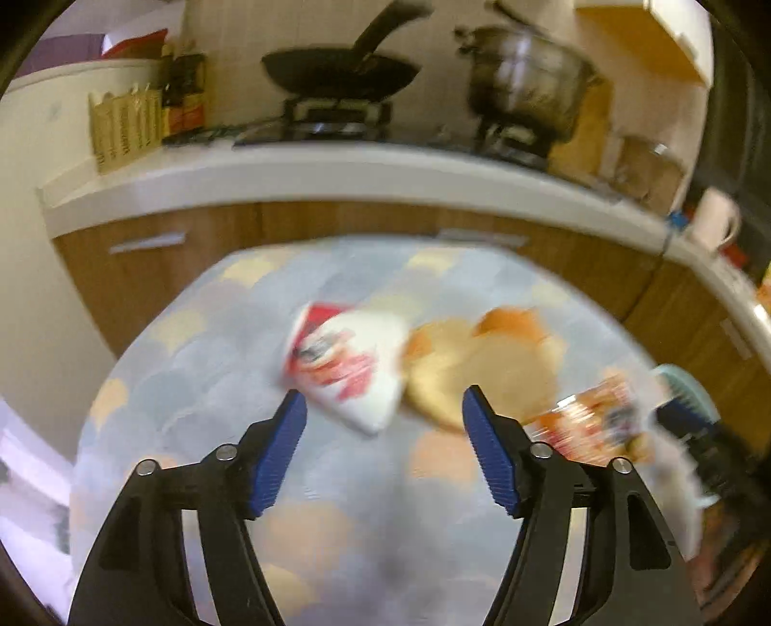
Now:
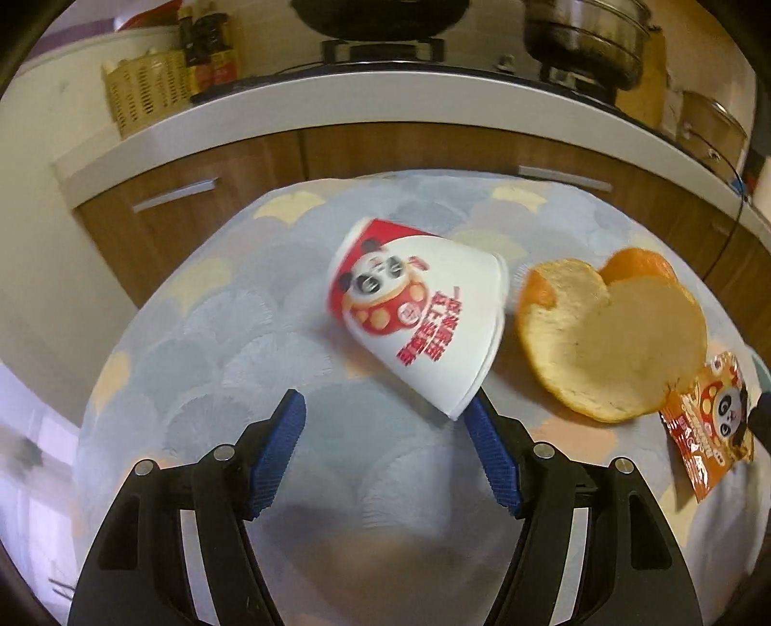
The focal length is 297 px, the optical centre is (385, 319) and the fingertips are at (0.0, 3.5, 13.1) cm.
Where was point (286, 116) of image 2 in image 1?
[247, 186]
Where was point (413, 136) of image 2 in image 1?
[352, 205]
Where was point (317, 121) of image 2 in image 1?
[272, 191]
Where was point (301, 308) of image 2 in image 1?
[262, 352]
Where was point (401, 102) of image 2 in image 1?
[342, 178]
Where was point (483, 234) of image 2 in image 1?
[394, 297]
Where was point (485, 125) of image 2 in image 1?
[411, 198]
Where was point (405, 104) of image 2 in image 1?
[345, 180]
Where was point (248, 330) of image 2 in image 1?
[223, 367]
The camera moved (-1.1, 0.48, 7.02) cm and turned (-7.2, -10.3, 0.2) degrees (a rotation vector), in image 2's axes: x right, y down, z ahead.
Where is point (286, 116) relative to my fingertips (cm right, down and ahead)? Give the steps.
In image 1: (247, 186)
Lens distortion: too large to triangulate
Depth by eye ≈ 22.3 cm
Right of the camera ≈ -9.5 cm
Down from the camera ≈ -19.4 cm
From the fingertips = (right, down, depth) - fingertips = (-9.5, -19.4, 22.3) - (0.0, 3.5, 13.1) = (-9.5, -22.9, 9.2) cm
Is that point where the fingertips would close? no
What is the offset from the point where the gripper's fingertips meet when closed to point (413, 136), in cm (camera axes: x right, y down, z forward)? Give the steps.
In image 1: (352, 205)
Lens distortion: too large to triangulate
Depth by eye ≈ 25.5 cm
Right of the camera ≈ 2.8 cm
Down from the camera ≈ -18.2 cm
From the fingertips = (right, down, depth) - fingertips = (2.8, -18.2, 25.5) - (0.0, 3.5, 13.1) = (2.8, -21.7, 12.4) cm
Is that point where the fingertips would close? no
